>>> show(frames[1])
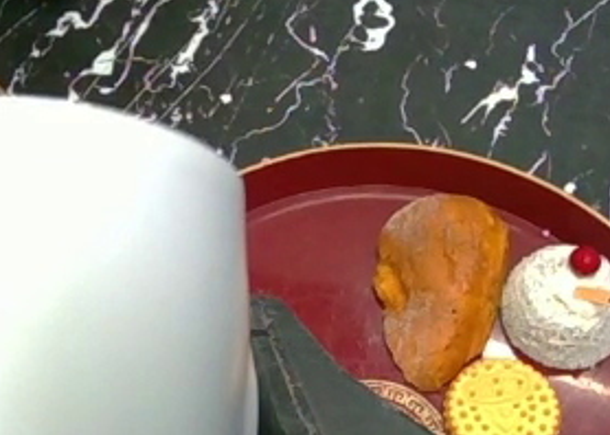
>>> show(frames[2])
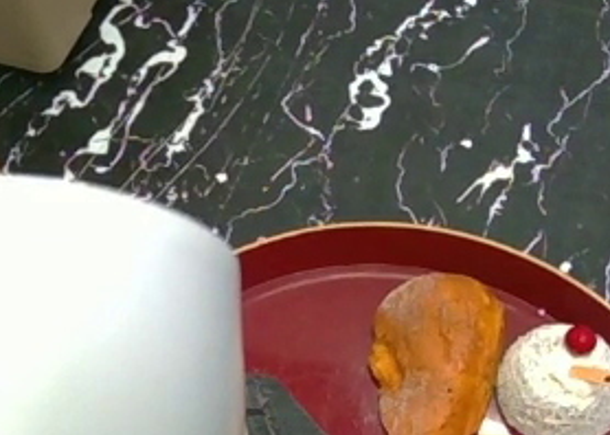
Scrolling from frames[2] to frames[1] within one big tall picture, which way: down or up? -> down
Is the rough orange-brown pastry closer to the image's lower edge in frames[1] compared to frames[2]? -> no
